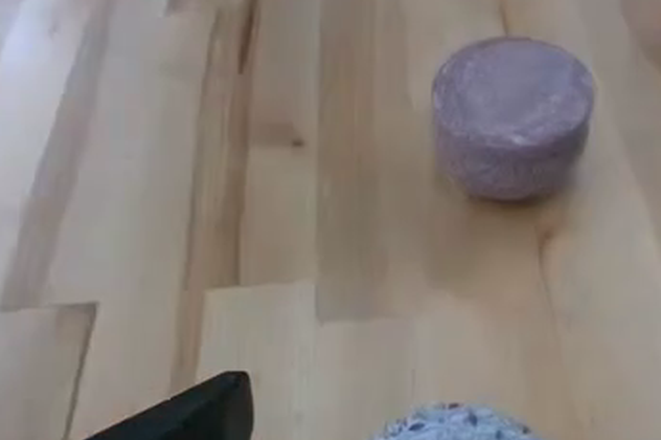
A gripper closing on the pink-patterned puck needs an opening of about 5.7 cm.
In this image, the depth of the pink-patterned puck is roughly 23.1 cm.
